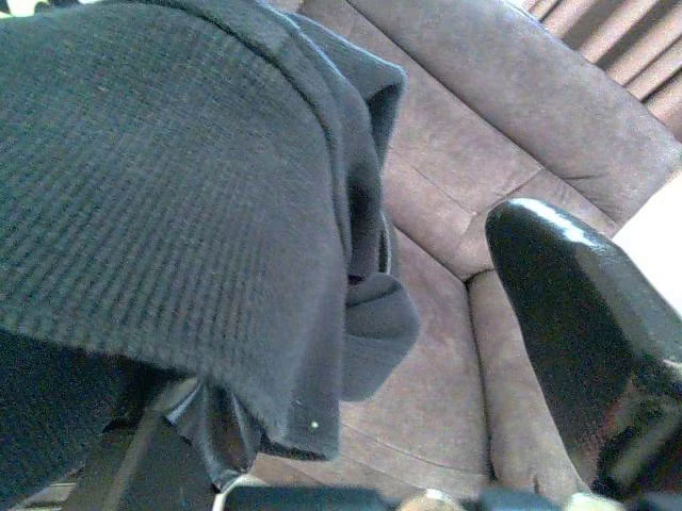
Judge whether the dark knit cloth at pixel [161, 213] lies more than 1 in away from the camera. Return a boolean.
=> True
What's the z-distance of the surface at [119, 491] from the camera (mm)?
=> 56 mm.
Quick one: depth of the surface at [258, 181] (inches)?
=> 2.6 in.
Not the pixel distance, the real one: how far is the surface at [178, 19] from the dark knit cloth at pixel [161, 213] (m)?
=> 0.033 m.
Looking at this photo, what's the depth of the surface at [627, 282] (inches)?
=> 2.5 in.
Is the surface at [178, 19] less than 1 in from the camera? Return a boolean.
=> False
